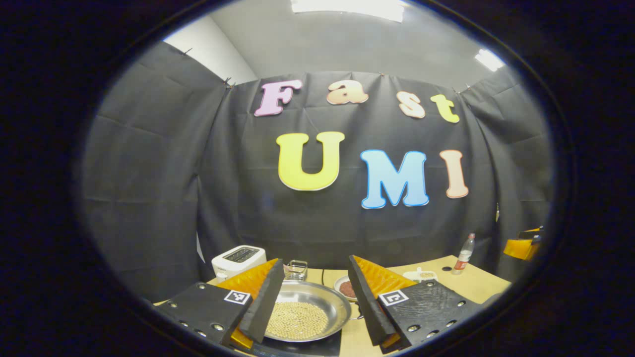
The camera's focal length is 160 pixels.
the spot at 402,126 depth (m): 0.813
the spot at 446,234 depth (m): 0.667
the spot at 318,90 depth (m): 0.915
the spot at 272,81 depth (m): 0.979
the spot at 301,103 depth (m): 0.897
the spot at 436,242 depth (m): 0.670
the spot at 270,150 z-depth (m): 0.836
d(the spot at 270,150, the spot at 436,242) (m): 1.142
